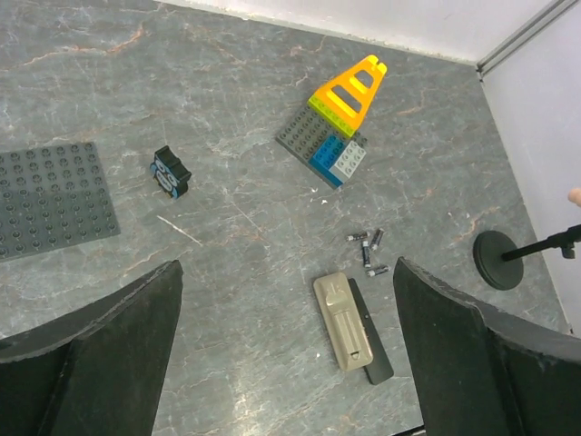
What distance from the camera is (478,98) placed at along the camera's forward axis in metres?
0.903

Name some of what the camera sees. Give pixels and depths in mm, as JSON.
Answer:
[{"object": "grey square studded plate", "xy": [48, 200], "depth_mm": 463}]

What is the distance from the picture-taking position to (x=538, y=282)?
0.772 m

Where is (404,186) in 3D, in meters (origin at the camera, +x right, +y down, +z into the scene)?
(0.207, -0.057, 0.711)

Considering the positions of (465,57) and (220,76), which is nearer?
(220,76)

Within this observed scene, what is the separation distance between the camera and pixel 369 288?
60.8 cm

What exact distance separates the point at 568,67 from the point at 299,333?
2.626 feet

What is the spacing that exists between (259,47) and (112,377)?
682 mm

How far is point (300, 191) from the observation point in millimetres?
617

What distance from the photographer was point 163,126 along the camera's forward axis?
22.09 inches

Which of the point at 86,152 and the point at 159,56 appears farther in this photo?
the point at 159,56

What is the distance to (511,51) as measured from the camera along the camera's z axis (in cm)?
92.0

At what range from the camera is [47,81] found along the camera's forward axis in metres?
0.516

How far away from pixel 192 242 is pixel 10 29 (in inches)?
14.72

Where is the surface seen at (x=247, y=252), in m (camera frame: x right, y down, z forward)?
(-0.060, 0.049, 0.548)

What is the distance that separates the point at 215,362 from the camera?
18.99 inches

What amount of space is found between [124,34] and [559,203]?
2.970 ft
